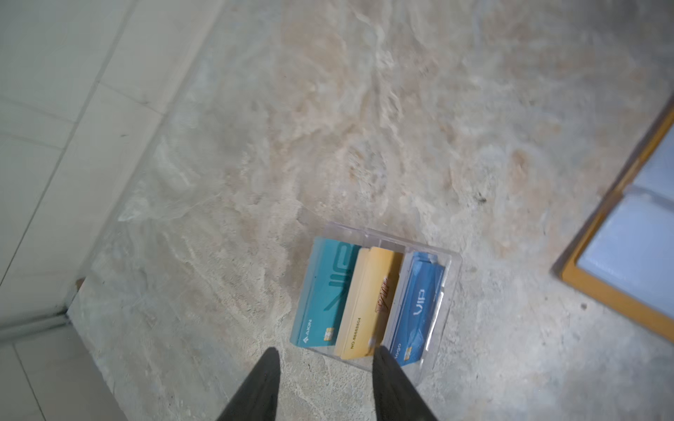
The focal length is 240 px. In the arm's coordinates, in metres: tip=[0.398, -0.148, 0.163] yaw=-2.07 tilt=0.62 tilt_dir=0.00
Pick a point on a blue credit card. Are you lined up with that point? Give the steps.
Blue credit card: pixel (415, 318)
Spot straight below the gripper: (362, 300)
Gap right in the image ≈ 0.041 m
Gap up in the image ≈ -0.016 m
Image right, in the arm's axes = (cos(yaw), sin(yaw)) = (cos(-2.07), sin(-2.07)) = (-0.479, -0.878)
Image up, in the arm's axes = (-sin(yaw), cos(yaw)) = (0.878, -0.479)
Move = gap right × image right + gap up × image up = 0.041 × (-0.479, -0.878) + (-0.016) × (0.878, -0.479) = (-0.034, -0.028) m
Goal = tip + move = (0.398, -0.148) + (-0.034, -0.028) = (0.364, -0.176) m
Length of the move = √((-0.034)² + (-0.028)²) = 0.044 m
Lined up (within 0.02 m)? 0.044 ≥ 0.02, so no
